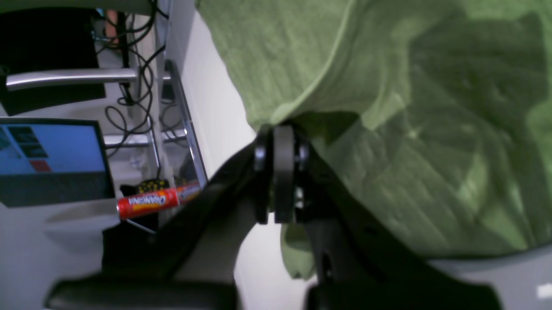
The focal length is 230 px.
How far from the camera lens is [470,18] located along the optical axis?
86 millimetres

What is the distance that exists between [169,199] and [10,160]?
1.631 feet

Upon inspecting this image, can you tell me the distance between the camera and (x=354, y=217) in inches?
2.65

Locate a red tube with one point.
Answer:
(148, 204)

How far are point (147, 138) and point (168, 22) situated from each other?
690 millimetres

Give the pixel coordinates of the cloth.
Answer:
(414, 129)

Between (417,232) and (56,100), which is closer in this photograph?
(417,232)

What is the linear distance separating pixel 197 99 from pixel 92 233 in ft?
4.989

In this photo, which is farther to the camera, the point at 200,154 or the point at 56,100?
the point at 56,100

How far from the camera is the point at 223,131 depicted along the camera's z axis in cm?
33.8

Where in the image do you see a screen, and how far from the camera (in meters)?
(52,159), 0.732 meters

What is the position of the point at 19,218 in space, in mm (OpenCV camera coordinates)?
(-1451, 340, 1268)

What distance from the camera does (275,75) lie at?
0.669 feet

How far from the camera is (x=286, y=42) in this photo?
18.2cm

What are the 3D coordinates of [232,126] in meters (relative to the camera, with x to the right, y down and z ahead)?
(-0.063, -0.040, 0.307)

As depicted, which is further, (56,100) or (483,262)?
(56,100)

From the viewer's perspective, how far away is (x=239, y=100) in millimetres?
273

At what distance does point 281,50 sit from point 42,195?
1212 mm

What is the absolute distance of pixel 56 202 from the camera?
3.240 ft

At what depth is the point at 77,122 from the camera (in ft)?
2.052
